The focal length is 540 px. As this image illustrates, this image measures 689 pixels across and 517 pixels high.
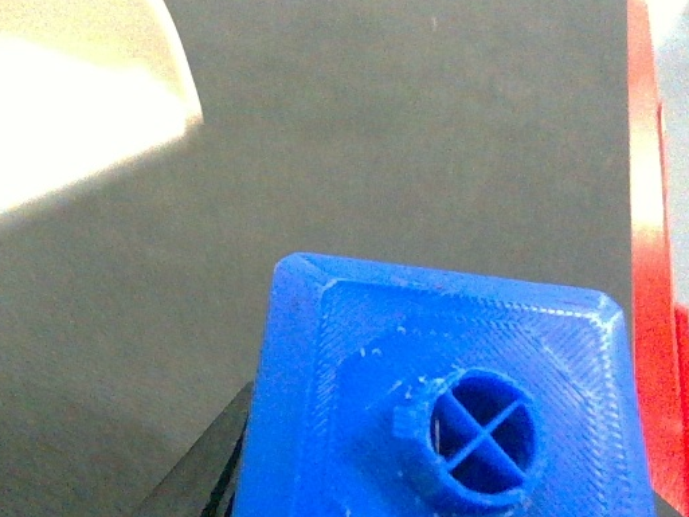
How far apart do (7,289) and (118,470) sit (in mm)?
108

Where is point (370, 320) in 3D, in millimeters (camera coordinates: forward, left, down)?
(65, -3, 8)

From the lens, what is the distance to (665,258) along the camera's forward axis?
0.38 meters

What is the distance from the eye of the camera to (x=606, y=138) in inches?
18.39

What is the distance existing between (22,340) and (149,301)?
57 millimetres

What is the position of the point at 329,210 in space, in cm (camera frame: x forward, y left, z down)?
(33.4, 0.9, -3.0)

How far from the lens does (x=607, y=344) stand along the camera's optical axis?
0.221 feet

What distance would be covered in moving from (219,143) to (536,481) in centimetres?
31.3

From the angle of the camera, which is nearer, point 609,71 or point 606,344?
point 606,344

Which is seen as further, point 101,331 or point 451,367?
point 101,331

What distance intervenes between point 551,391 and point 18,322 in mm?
246

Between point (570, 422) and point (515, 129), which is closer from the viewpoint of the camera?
point (570, 422)

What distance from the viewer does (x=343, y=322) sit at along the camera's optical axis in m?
0.06

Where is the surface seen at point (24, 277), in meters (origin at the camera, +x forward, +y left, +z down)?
(0.253, 0.153, 0.009)

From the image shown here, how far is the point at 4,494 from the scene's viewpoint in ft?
0.62

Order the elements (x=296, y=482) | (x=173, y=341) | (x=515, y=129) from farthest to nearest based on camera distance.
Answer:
(x=515, y=129) > (x=173, y=341) > (x=296, y=482)

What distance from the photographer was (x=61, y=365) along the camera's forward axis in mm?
229

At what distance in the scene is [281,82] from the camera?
0.42m

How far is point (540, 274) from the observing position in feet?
1.09

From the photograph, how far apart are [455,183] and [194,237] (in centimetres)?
18.7

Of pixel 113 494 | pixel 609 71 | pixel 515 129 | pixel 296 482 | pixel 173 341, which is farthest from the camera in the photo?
pixel 609 71

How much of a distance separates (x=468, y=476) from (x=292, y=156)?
1.043ft

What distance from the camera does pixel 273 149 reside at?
1.179 ft
